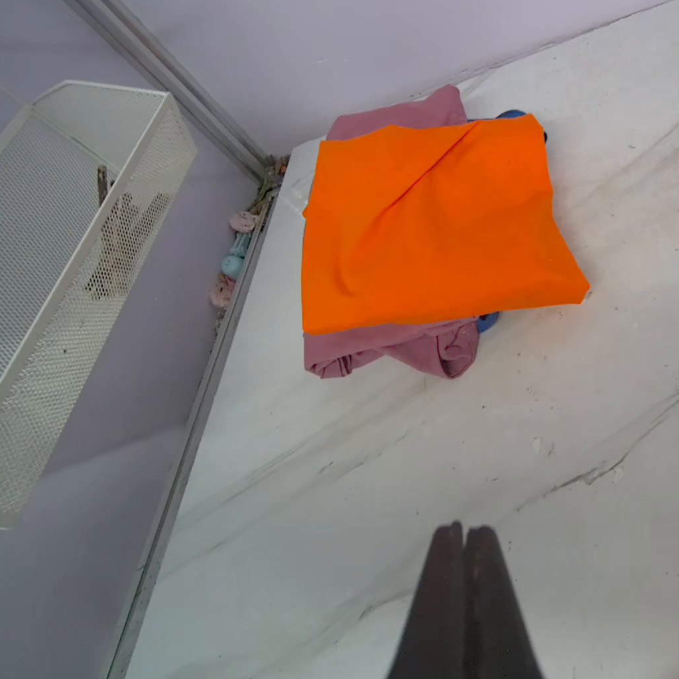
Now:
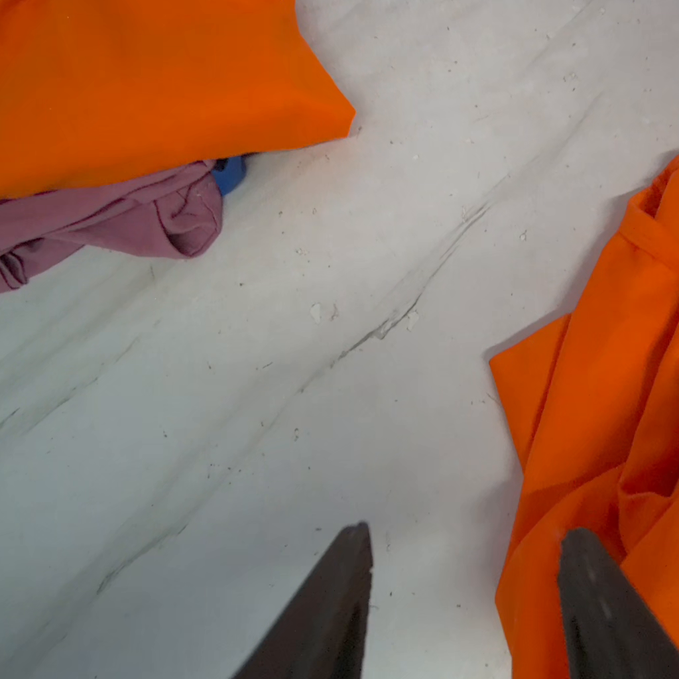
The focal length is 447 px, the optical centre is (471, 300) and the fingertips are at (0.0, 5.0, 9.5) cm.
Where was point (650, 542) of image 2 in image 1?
out of view
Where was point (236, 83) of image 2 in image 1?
[505, 265]
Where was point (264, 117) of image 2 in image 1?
[519, 289]
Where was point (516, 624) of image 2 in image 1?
out of view
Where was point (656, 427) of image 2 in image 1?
out of view
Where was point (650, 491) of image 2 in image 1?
out of view
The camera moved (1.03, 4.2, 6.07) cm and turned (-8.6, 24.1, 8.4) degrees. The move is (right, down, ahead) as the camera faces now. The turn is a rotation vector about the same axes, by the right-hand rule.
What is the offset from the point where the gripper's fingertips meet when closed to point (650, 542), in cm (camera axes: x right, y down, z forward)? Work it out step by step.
Same point in image 1: out of view, so can't triangulate
Depth ≈ 15.3 cm
Right of the camera ≈ 6.1 cm
Down from the camera ≈ 7.8 cm
Offset = (right, down, depth) - fingertips = (6.1, 7.8, 15.3) - (0.0, 5.0, 9.5) = (6.1, 2.8, 5.8) cm
Would closing now pinch that exact spot? no
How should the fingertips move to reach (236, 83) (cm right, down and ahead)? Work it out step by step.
Same point in image 1: (505, 265)
Lens distortion: small, but non-square pixels can throw off triangulation
Depth ≈ 23.3 cm
Right of the camera ≈ -12.3 cm
Down from the camera ≈ -10.6 cm
Offset = (right, down, depth) - fingertips = (-12.3, -10.6, 23.3) - (0.0, 5.0, 9.5) = (-12.3, -15.6, 13.8) cm
Would closing now pinch that exact spot? no
